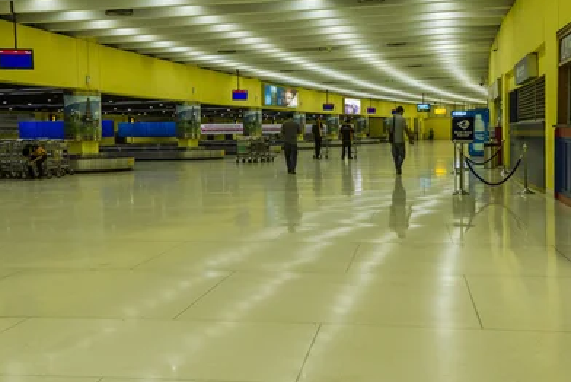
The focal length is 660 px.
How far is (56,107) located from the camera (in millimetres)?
37262

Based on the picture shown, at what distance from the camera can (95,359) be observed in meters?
3.73

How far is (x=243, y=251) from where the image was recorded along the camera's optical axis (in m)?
7.01

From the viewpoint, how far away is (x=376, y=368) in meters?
3.53

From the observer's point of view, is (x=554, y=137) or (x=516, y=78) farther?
(x=516, y=78)

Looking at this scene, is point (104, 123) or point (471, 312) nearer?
point (471, 312)

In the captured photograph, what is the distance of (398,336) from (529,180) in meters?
12.4

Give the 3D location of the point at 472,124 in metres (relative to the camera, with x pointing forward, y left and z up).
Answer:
(13.67, -3.86, 1.37)

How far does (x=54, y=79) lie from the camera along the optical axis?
2253 centimetres

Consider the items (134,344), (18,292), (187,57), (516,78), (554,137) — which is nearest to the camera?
(134,344)

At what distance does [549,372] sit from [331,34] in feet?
71.8

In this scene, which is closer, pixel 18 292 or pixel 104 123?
pixel 18 292

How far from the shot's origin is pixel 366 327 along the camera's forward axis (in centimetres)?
428

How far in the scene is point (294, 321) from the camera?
443cm

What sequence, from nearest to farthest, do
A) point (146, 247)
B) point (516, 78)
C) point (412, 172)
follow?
point (146, 247)
point (516, 78)
point (412, 172)

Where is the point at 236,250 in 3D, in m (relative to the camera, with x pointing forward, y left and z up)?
(7.10, 0.52, -0.63)

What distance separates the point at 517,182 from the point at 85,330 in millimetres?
13501

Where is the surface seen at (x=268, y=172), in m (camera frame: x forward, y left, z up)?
(21.89, 0.56, 0.61)

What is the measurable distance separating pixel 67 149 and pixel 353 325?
69.7ft

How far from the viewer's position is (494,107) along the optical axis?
2697cm

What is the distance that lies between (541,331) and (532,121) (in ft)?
39.6

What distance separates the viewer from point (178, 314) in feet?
15.2

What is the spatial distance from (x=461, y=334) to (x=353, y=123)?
68580 mm
